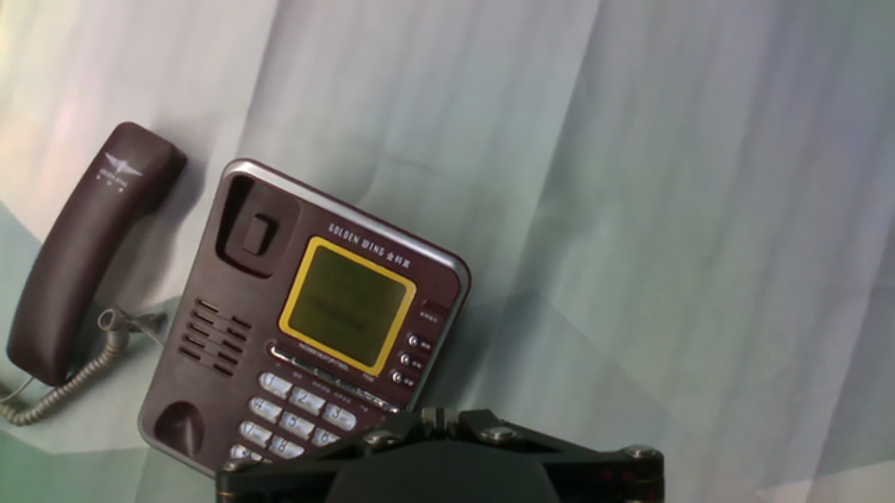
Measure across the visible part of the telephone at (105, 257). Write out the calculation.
True size ≈ 21.5 cm
Opposite edges: (47, 413), (152, 133)
Apparent size = sqrt((152 - 47)^2 + (413 - 133)^2) = 299 px
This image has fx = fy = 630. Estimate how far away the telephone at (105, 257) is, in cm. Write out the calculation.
Depth = focal length * true size / apparent size = 630 * 21.5 / 299 = 45.3 cm
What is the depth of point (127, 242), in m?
0.457
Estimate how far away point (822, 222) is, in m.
0.415
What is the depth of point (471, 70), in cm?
43.7
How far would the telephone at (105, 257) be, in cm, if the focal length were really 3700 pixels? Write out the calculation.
Depth = focal length * true size / apparent size = 3700 * 21.5 / 299 = 266.1 cm
